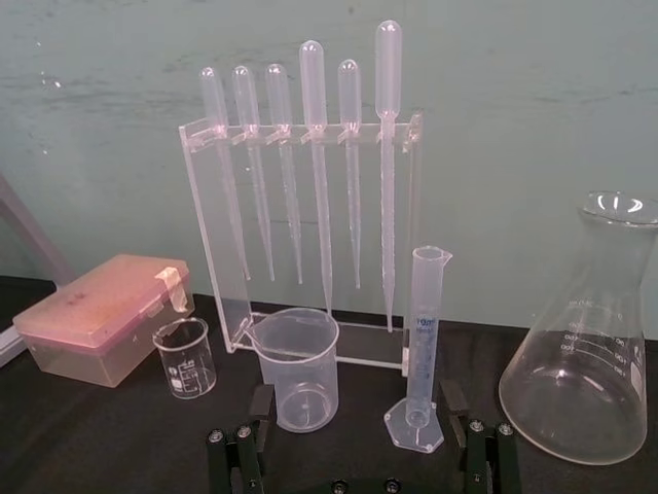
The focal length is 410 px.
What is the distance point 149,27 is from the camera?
1.882 ft

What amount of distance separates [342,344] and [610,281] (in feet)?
0.65

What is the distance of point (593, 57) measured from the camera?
45.6 centimetres

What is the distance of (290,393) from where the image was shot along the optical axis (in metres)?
0.26

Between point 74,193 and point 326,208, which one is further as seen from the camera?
point 74,193

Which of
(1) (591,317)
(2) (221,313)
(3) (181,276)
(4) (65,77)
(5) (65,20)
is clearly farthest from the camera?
(4) (65,77)

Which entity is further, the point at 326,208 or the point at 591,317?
the point at 326,208

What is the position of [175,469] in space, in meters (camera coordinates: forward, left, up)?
(0.254, 0.100, -0.137)

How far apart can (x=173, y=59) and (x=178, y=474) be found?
55.6 centimetres

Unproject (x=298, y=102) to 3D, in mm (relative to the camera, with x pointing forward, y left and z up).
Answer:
(568, 48, 212)

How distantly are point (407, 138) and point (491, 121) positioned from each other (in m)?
0.33

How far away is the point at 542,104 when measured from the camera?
491mm

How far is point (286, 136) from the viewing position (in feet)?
0.89

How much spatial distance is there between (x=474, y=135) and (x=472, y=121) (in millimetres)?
17

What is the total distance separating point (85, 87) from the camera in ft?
2.12

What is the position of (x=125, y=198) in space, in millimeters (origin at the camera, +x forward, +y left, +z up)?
(733, 377, 101)

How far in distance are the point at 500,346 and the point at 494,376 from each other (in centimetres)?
3.6

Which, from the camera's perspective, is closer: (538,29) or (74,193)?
(538,29)

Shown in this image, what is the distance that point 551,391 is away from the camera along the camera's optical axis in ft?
0.91

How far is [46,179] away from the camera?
76.1 cm

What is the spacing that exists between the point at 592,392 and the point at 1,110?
946 millimetres

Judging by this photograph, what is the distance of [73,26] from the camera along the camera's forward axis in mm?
602

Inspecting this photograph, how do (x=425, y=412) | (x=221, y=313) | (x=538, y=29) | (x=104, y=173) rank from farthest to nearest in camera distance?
(x=104, y=173) > (x=538, y=29) > (x=221, y=313) > (x=425, y=412)
